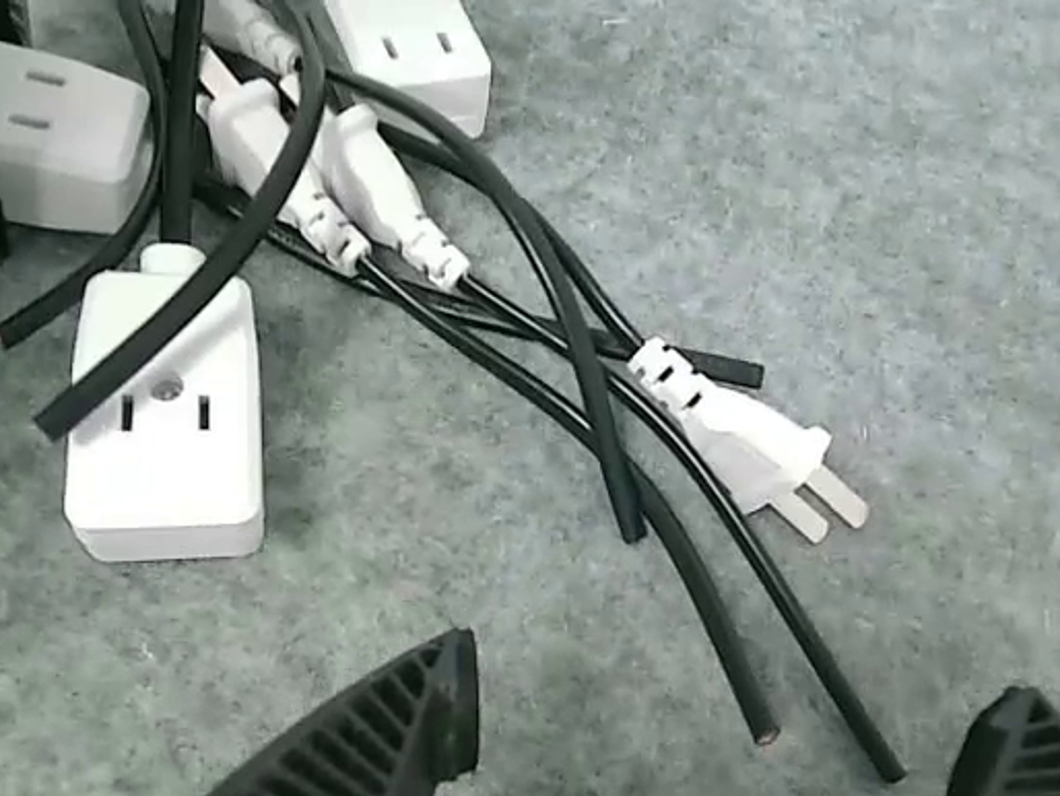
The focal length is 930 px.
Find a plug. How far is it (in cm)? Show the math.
Position in the image: (749, 438)
Endpoints: (652, 397), (867, 517)
Size in pixels = √((867 − 652)² + (517 − 397)²) = 246 px
Actual size ≈ 5.1 cm
Depth = focal length × actual size / size in pixels = 930 × 5.1 / 246 = 19.3 cm
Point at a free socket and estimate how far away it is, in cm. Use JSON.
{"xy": [163, 421], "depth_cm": 15.4}
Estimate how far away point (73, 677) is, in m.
0.157
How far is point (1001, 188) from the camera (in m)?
0.239
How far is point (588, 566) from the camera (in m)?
0.179
